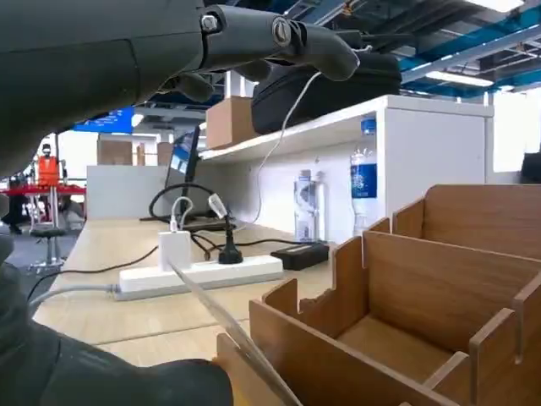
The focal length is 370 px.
Query: Can you measure the spot at pixel (287, 295) to the spot at pixel (365, 300)?
a. 8.2 centimeters
b. 5.1 centimeters
Result: b
Query: What's the depth of the spot at pixel (348, 299) in this frame?
a. 39.4 centimeters
b. 20.6 centimeters
Result: b
Query: How far is the spot at pixel (400, 344) from the spot at pixel (348, 299)?
a. 3.6 centimeters
b. 8.3 centimeters
c. 12.6 centimeters
d. 5.4 centimeters
Result: a
